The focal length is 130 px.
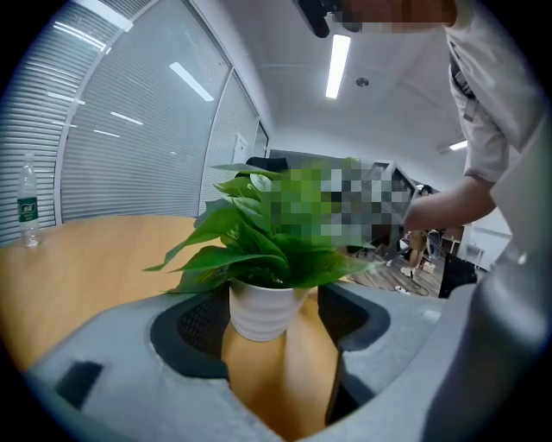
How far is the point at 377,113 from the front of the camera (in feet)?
7.297

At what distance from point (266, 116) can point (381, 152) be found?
3.028m

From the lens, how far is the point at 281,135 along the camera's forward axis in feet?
10.220

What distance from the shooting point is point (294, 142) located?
121.64 inches

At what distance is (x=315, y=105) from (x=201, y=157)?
126.62 inches

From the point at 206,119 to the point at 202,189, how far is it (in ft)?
2.335

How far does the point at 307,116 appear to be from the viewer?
2.815 meters

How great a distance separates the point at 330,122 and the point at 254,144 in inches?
82.29

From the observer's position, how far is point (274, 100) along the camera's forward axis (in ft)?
8.467

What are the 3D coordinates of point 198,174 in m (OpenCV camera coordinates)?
(-0.764, -0.434, 1.132)

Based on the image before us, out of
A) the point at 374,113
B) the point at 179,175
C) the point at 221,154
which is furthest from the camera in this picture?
the point at 374,113

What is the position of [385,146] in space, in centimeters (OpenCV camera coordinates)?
(285.1, -191.6, 257.5)

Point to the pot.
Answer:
(259,312)

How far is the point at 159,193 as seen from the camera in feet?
2.484

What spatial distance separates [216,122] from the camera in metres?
1.142

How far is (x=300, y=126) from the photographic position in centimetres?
295.1

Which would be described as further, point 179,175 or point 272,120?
point 272,120

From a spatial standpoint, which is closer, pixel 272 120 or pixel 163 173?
pixel 163 173
